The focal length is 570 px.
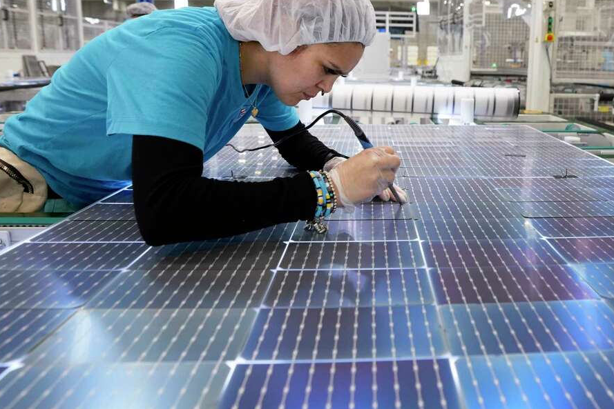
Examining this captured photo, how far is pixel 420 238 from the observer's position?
4.07ft

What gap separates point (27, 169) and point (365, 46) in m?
1.02

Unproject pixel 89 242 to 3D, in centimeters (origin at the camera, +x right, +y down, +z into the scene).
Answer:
(-47, 8, 126)

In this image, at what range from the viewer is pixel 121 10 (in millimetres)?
25149

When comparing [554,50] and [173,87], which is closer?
[173,87]

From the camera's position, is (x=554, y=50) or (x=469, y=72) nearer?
(x=554, y=50)

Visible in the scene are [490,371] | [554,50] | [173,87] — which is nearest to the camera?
[490,371]

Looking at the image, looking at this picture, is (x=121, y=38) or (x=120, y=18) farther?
(x=120, y=18)

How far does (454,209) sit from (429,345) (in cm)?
76

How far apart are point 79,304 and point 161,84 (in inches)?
18.0

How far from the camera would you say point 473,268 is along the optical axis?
3.43 ft

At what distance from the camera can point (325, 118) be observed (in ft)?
12.6

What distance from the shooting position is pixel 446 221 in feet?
4.48

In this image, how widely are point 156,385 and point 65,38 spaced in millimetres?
10566

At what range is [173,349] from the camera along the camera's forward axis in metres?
0.78

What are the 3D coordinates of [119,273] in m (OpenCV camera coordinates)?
(-0.34, 0.13, 1.07)

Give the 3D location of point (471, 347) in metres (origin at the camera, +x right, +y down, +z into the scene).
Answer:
(0.22, 0.19, 0.76)

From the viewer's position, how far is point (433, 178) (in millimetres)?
1847

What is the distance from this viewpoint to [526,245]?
117 centimetres

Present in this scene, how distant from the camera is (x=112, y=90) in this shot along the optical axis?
47.8 inches

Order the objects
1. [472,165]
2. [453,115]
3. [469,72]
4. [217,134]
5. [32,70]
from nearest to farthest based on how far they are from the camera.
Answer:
[217,134]
[472,165]
[453,115]
[469,72]
[32,70]

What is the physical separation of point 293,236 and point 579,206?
0.78 m

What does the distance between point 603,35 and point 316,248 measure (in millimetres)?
5368
